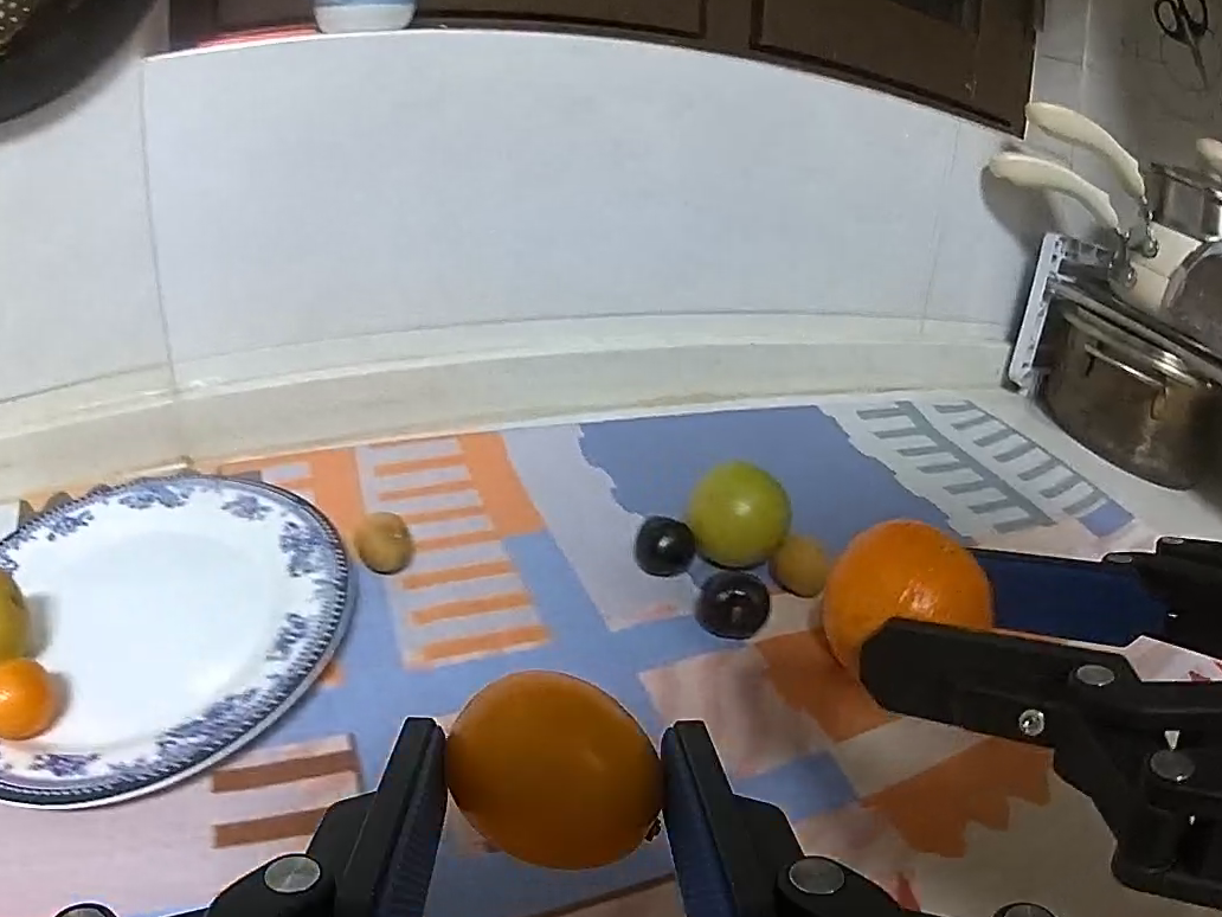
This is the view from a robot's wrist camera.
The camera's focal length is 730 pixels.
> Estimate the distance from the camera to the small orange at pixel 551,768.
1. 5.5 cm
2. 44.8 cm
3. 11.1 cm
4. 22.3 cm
3
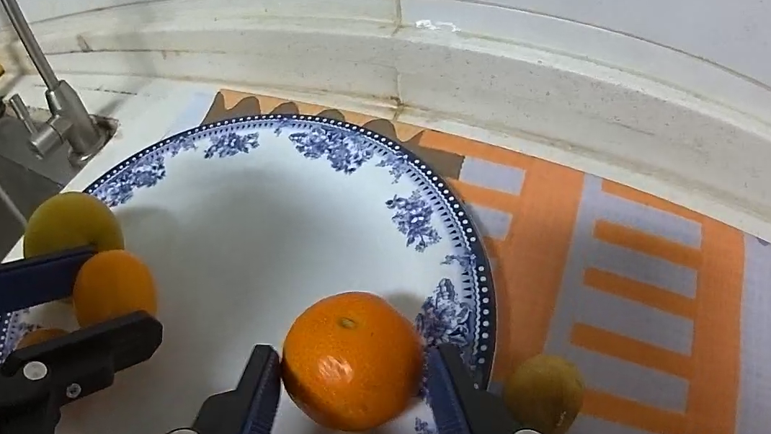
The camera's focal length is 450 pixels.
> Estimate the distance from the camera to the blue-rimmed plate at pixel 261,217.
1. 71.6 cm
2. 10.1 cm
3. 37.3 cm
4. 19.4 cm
4
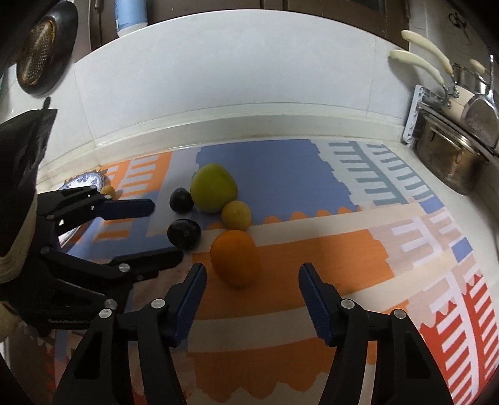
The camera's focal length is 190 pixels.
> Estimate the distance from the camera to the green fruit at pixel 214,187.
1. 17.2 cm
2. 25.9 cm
1
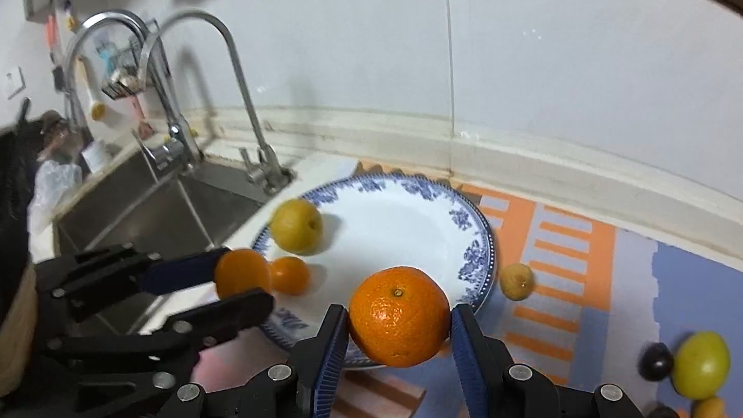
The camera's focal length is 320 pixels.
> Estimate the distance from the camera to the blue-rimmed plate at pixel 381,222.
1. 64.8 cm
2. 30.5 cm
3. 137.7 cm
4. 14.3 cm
2
